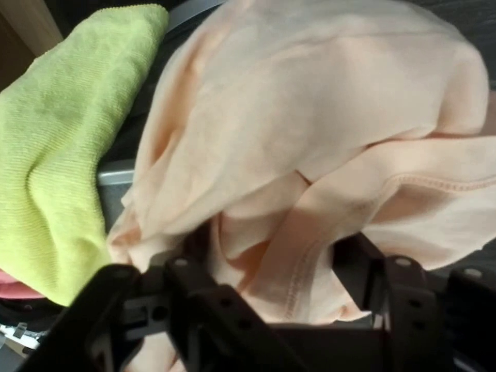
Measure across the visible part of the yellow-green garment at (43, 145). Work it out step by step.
Actual size: about 17.9 cm
Edges: (13, 275), (71, 32)
Size in the image = sqrt((71 - 13)^2 + (275 - 32)^2) = 250 px
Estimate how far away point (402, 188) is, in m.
0.133
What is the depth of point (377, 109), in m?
0.123
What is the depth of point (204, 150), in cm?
13.0
